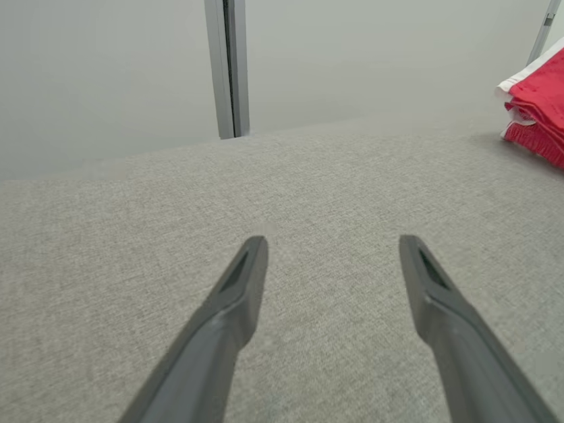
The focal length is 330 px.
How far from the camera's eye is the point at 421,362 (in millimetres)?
128

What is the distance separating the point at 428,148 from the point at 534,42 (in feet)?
3.33

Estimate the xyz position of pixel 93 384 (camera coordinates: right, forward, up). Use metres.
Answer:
(-0.068, 0.130, -0.063)

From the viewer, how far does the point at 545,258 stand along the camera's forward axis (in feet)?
0.58

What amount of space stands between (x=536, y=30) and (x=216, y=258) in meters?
1.24

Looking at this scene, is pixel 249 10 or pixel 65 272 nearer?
pixel 65 272

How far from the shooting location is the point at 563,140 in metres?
0.26

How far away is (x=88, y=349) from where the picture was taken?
0.466ft

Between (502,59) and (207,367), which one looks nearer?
(207,367)

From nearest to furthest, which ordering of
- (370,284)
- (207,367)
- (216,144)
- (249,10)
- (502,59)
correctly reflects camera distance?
(207,367), (370,284), (216,144), (249,10), (502,59)

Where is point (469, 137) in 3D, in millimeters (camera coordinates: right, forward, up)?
(211, 348, 85)

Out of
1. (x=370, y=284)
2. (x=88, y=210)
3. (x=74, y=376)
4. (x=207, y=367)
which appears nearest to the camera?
(x=207, y=367)

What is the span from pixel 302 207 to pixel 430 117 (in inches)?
11.73

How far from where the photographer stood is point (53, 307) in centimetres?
16.1

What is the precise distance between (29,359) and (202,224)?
3.88 inches

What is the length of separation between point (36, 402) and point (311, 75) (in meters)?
0.66

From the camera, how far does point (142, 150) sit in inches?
23.13

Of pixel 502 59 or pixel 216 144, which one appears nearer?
pixel 216 144

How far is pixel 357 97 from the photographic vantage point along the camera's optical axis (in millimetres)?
749

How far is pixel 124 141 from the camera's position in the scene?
22.29 inches

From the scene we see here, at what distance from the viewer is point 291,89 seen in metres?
0.67

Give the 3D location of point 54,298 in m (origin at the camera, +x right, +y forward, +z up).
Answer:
(-0.102, 0.166, -0.040)

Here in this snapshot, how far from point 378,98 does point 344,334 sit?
0.74m
